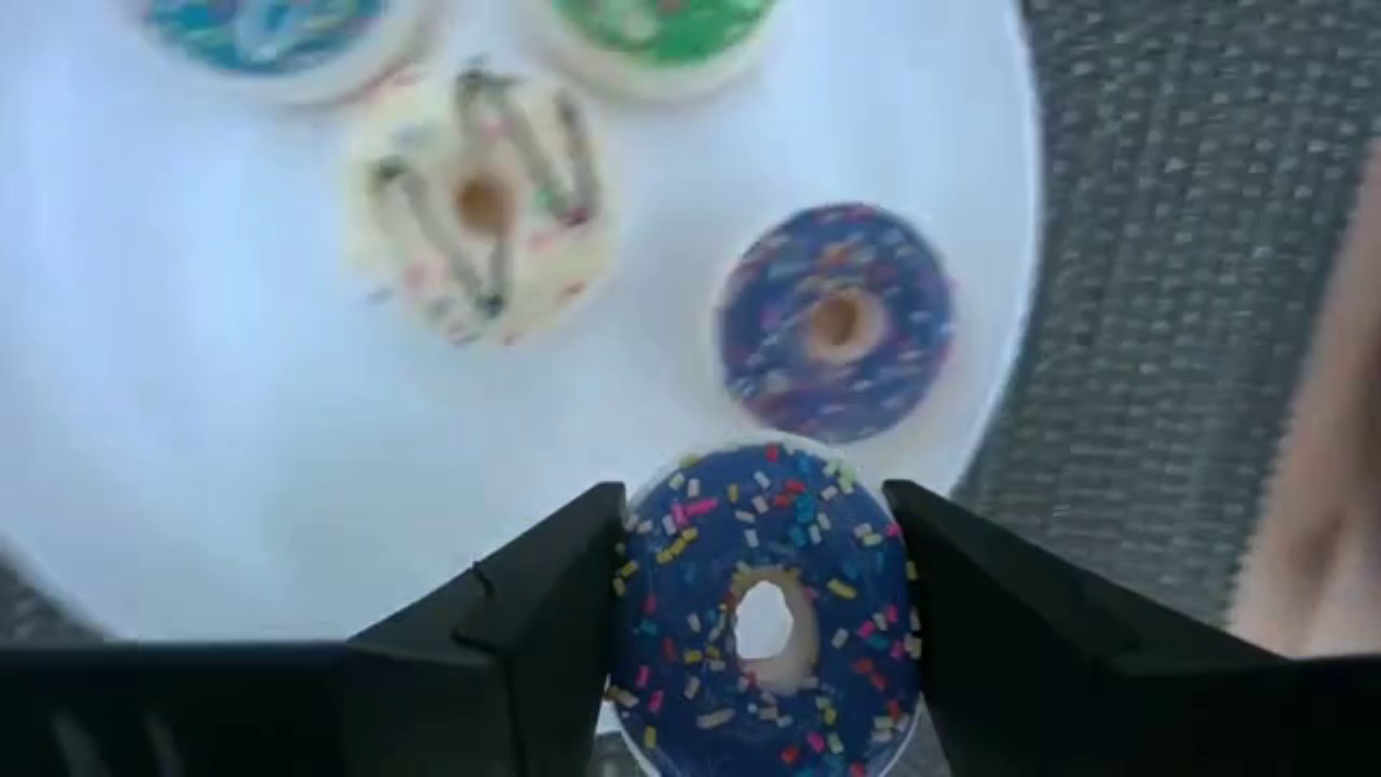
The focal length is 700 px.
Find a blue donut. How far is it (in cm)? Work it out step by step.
Location: (760, 508)
Edge pixels: (616, 609), (911, 609)
Apparent span = 911 - 616 = 295 px
Real span ~ 3.6 cm
Distance from the camera = focal length * real span / apparent span = 700 * 3.6 / 295 = 8.5 cm
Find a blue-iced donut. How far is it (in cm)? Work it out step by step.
Location: (836, 309)
Edge pixels: (732, 271), (935, 372)
Apparent span = sqrt((935 - 732)**2 + (372 - 271)**2) = 227 px
Real span ~ 4.5 cm
Distance from the camera = focal length * real span / apparent span = 700 * 4.5 / 227 = 13.9 cm
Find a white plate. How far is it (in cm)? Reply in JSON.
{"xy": [275, 460], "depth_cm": 13.3}
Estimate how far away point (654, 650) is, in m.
0.082
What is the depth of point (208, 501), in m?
0.131
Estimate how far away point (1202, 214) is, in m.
0.161
